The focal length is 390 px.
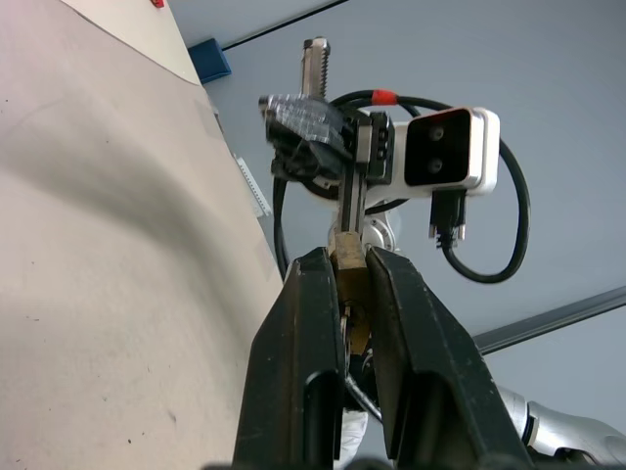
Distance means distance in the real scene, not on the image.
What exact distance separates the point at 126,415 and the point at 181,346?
0.07m

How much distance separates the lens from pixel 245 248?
50.3 cm

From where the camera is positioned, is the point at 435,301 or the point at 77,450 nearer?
the point at 435,301

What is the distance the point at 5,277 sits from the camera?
144 millimetres

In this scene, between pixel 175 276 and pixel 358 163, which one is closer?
pixel 358 163

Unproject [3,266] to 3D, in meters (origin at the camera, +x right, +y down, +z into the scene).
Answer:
(-0.119, 0.012, 0.145)

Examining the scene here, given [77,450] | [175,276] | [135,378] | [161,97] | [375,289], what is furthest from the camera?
[161,97]

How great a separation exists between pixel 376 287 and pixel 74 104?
0.24m

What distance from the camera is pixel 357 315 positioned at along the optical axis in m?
0.09

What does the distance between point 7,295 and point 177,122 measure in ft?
1.03

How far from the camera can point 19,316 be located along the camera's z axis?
144mm

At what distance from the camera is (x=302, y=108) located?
0.17 meters

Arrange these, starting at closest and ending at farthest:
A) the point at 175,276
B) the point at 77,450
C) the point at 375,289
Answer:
the point at 375,289
the point at 77,450
the point at 175,276

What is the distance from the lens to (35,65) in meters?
0.21

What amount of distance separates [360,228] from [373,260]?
12.6cm

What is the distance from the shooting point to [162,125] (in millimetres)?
369

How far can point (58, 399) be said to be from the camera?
147 mm

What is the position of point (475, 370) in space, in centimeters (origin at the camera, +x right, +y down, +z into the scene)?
(2.6, 2.2, 6.2)

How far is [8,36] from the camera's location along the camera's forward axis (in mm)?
199

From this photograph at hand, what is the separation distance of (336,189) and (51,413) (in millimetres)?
175

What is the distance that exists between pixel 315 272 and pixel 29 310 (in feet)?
0.44

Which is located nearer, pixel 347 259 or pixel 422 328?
pixel 422 328

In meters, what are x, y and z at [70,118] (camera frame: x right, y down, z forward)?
(-0.144, -0.070, 0.225)
